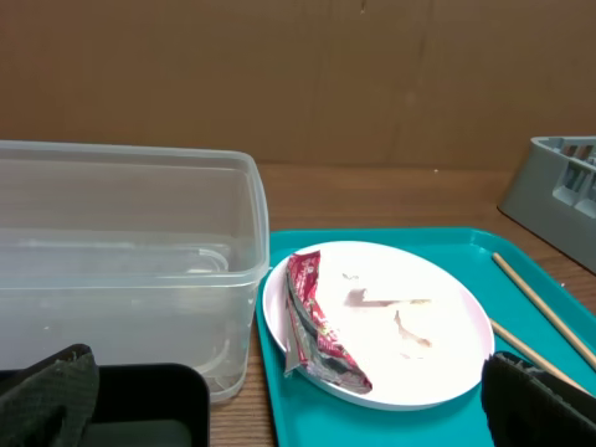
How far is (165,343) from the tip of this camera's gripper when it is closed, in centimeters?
16.0

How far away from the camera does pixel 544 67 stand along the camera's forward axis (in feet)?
2.064

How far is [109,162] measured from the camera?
1.148 ft

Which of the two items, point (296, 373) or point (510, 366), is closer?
point (510, 366)

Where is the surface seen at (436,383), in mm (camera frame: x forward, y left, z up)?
(293, -100, -116)

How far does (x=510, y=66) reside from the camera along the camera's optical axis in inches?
24.31

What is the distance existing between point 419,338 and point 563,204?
11.63 inches

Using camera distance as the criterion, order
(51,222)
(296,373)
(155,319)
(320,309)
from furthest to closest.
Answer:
1. (51,222)
2. (320,309)
3. (296,373)
4. (155,319)

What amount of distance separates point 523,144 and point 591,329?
1.398 ft

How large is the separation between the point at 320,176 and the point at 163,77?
258 mm

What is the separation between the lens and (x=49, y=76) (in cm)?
51.5

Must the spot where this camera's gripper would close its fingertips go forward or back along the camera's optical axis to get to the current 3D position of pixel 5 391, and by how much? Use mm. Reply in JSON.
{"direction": "back", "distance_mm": 28}

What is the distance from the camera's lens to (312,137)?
0.617 meters

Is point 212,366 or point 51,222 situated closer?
point 212,366

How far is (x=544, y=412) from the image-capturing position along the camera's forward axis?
7.4cm

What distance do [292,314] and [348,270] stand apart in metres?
0.107

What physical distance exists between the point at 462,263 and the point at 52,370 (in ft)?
1.402

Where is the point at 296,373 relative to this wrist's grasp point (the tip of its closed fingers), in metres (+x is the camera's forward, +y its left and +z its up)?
(0.195, -0.001, -0.074)

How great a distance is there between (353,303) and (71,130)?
18.15 inches

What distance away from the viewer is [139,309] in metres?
0.216

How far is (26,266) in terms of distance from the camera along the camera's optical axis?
0.351 metres

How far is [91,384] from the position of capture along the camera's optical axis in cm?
9.2

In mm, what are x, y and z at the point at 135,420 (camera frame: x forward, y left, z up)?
(245, 100, -122)

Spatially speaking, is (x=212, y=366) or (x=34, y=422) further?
(x=212, y=366)

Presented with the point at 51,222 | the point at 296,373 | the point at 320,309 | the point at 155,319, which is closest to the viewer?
the point at 155,319

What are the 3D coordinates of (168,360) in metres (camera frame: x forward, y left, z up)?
(0.240, 0.078, -0.082)

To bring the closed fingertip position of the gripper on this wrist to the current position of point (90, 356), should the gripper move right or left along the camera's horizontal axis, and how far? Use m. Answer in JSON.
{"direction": "left", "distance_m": 0.046}
